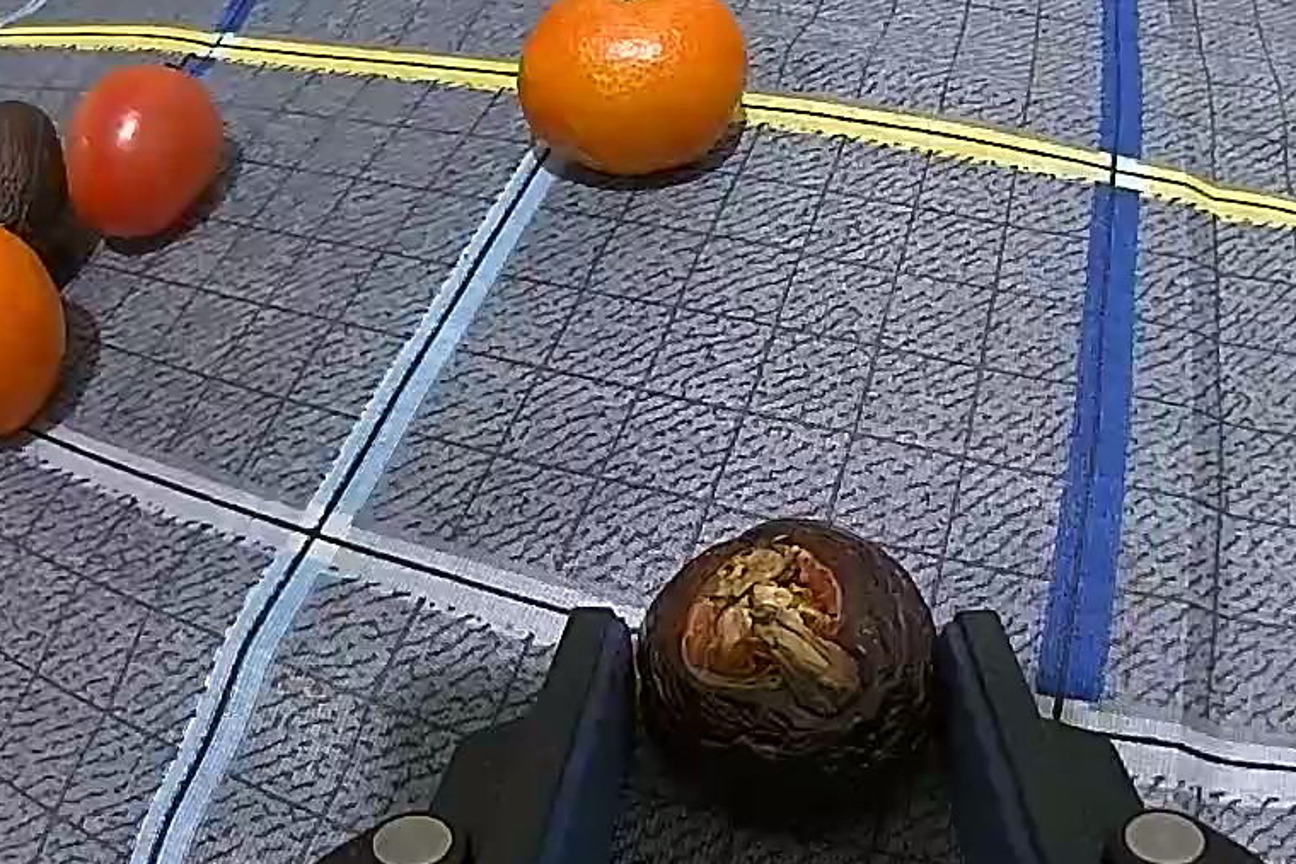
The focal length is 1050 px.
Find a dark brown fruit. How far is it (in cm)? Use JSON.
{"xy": [786, 653], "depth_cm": 10.5}
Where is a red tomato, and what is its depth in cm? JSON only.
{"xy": [144, 145], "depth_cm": 16.5}
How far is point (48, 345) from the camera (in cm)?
14.4
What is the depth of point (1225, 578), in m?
0.134
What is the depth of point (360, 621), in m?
0.130
